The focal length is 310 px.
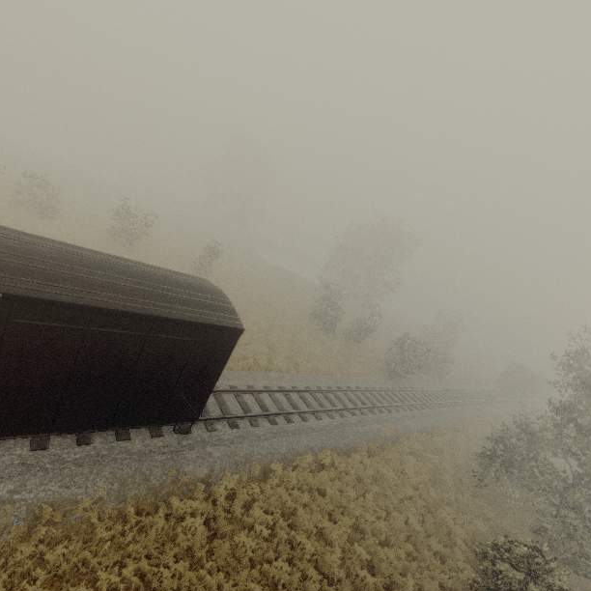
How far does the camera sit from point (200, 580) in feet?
25.8

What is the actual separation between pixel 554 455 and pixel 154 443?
1833 cm

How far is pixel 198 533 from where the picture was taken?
332 inches

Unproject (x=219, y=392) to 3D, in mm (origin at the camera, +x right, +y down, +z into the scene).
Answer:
(-3411, 4341, 13819)

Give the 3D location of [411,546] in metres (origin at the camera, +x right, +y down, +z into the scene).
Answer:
(4.41, 9.52, 11.87)

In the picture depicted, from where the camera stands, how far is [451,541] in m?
13.3

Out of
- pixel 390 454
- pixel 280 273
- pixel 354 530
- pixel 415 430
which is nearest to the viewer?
pixel 354 530

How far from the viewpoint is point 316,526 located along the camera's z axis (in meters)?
11.1

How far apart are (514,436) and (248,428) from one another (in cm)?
1748

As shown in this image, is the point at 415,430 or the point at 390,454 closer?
the point at 390,454

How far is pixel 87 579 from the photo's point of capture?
22.7 feet

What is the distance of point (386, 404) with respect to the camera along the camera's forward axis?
71.5 ft

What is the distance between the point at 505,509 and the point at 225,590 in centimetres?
1731

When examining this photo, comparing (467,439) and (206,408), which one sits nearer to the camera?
(206,408)

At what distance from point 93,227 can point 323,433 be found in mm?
24724

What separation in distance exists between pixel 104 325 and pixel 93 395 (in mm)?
2068

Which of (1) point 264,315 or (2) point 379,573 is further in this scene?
(1) point 264,315

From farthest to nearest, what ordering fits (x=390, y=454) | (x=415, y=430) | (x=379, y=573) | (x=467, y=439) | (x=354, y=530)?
(x=467, y=439), (x=415, y=430), (x=390, y=454), (x=354, y=530), (x=379, y=573)

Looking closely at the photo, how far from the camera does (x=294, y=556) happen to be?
382 inches

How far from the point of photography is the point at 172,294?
8594mm

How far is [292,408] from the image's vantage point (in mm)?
15599
